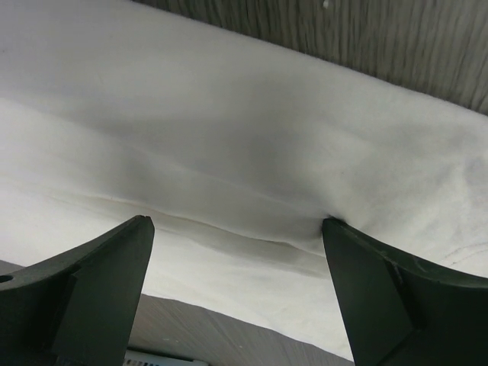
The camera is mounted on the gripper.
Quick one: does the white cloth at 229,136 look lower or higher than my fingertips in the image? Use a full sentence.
The white cloth at 229,136 is higher in the image.
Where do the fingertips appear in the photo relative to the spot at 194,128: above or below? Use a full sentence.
In the photo, the fingertips are below the spot at 194,128.
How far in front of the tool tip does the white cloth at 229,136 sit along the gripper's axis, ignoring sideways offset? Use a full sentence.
The approach depth from the fingertips to the white cloth at 229,136 is about 0.9 centimetres.
